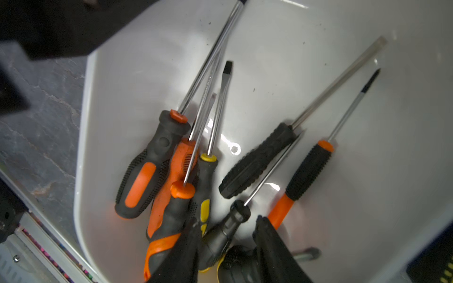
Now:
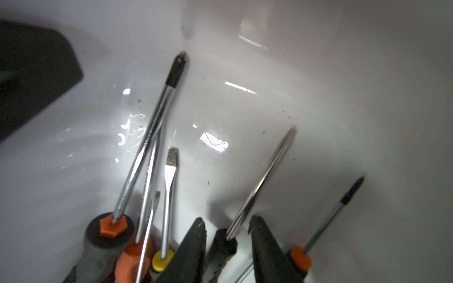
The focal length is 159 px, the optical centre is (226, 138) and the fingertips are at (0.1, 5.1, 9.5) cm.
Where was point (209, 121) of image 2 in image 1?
[258, 42]
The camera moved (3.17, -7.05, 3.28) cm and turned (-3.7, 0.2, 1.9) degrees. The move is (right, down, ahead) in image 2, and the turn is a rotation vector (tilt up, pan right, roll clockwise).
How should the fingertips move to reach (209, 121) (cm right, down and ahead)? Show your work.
Same point in image 1: (258, 42)
Lens distortion: small, but non-square pixels can throw off triangulation
Estimated depth ≈ 8.8 cm
Right of the camera = (x - centre x) · depth / focal length = (209 - 226) · 8.8 / 159 = -0.9 cm
Down from the camera = (y - centre y) · depth / focal length = (121 - 138) · 8.8 / 159 = -0.9 cm
Offset = (right, down, depth) - fingertips = (-0.9, -0.9, 8.8) - (0.1, 5.1, 9.5) = (-1.0, -6.0, -0.7) cm
Would closing now pinch that exact spot? no
